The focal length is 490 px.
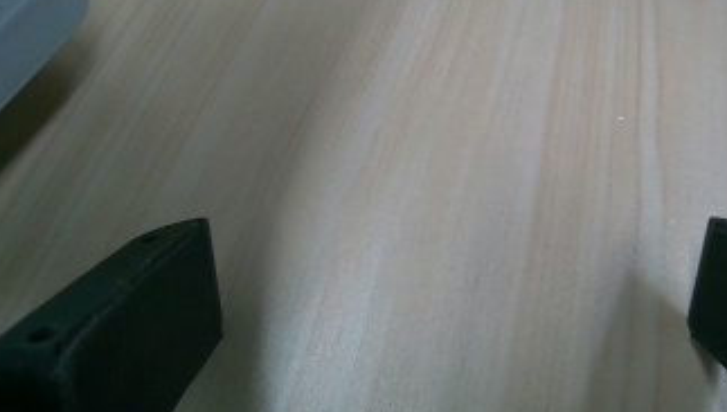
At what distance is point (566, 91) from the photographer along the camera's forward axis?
0.393ft

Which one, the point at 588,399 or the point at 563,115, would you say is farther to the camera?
the point at 563,115

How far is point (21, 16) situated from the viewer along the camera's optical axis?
97 millimetres

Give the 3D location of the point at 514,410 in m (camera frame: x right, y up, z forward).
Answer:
(0.028, -0.038, 0.088)

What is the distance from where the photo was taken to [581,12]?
0.432 ft

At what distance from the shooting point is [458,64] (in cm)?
12.6

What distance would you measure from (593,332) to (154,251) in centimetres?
8.1

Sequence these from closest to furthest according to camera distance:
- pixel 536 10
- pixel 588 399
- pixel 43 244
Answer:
pixel 588 399 → pixel 43 244 → pixel 536 10

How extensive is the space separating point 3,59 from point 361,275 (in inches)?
3.10

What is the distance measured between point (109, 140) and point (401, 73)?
7.3 cm

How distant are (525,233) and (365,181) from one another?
3.7 cm

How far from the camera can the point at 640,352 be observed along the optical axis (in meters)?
0.09

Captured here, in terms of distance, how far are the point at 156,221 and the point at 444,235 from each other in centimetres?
6.3

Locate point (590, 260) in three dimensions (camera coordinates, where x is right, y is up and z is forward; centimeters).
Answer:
(4.8, -1.1, 10.0)

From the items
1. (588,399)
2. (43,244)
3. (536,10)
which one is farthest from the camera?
(536,10)

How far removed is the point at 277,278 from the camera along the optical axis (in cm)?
10.3

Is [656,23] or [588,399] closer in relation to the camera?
[588,399]

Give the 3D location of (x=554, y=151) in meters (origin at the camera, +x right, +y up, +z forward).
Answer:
(0.045, 0.013, 0.112)

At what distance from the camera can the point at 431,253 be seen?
10.3 centimetres

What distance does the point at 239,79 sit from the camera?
128mm

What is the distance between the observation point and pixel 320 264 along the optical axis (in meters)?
0.10

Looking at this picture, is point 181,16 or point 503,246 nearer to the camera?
point 503,246

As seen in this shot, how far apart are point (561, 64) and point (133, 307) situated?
112 mm
